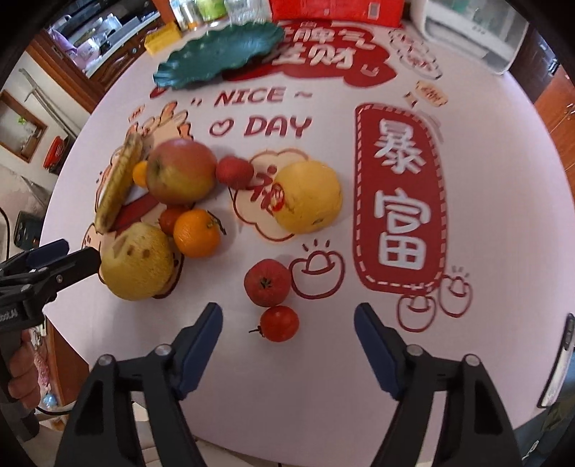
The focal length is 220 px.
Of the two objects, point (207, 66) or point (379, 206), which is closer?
point (379, 206)

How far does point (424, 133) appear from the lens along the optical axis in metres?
0.19

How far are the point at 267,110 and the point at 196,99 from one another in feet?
0.40

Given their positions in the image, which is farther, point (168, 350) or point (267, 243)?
point (267, 243)

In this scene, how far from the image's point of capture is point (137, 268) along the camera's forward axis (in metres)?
0.14

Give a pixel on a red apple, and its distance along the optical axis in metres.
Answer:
(181, 170), 0.152 metres

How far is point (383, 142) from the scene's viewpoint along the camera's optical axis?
0.19 metres

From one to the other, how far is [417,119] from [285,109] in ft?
0.52

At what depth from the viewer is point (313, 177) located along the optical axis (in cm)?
13.9

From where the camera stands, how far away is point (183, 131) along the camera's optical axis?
228 mm

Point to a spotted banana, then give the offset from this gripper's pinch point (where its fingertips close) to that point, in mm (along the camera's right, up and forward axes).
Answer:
[119,183], offset (-199, 111, 63)

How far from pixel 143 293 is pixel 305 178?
0.502 ft

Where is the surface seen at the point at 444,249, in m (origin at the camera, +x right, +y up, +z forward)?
(0.142, -0.002, 0.164)

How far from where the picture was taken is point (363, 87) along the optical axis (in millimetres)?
212

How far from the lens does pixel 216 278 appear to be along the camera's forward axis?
0.18m

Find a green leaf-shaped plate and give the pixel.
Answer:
(219,54)

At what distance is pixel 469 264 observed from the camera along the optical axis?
157 millimetres

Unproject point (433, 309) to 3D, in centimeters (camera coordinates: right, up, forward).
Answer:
(12.6, -5.4, 15.5)

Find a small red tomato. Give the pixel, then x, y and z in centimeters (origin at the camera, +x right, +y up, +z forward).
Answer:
(279, 323), at (-0.6, -5.4, 14.8)

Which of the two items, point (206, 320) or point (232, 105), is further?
point (232, 105)

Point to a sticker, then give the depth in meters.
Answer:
(277, 197), 0.145 meters

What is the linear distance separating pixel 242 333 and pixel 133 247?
112 millimetres

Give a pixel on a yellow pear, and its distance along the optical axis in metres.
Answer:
[136,262], 0.137 metres
